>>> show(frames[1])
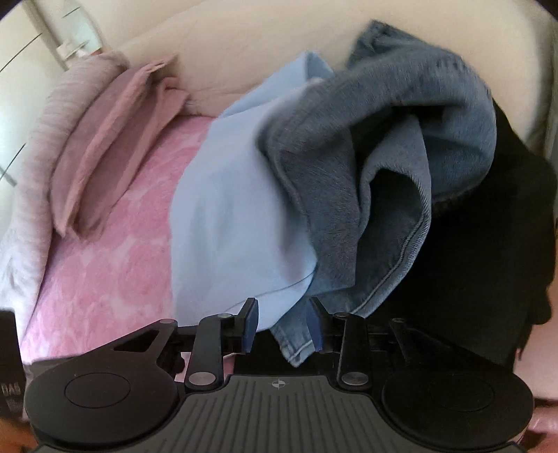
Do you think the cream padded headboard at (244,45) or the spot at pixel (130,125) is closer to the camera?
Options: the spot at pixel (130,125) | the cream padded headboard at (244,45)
the cream padded headboard at (244,45)
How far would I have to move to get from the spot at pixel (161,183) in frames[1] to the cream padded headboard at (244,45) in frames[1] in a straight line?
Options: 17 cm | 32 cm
32 cm
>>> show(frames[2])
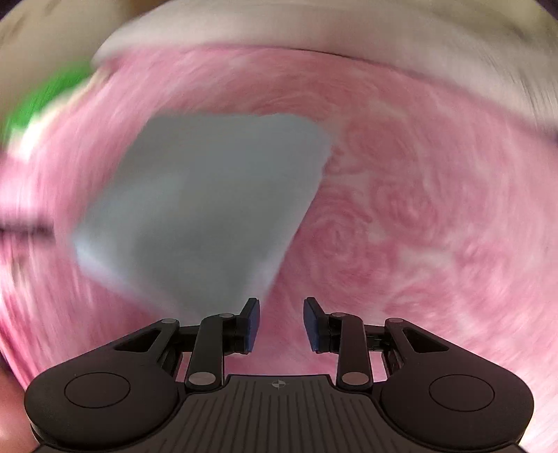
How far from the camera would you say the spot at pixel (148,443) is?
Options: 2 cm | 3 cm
3 cm
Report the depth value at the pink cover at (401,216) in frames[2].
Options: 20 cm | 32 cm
32 cm
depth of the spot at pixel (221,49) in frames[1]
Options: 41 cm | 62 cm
41 cm
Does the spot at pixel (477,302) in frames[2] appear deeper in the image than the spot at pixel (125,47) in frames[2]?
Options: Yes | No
No
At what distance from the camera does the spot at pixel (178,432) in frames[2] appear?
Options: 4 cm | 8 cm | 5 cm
4 cm
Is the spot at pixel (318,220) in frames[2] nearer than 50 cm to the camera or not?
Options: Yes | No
Yes
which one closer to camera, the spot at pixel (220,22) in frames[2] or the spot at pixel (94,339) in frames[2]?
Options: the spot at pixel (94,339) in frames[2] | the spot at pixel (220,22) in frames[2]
the spot at pixel (94,339) in frames[2]
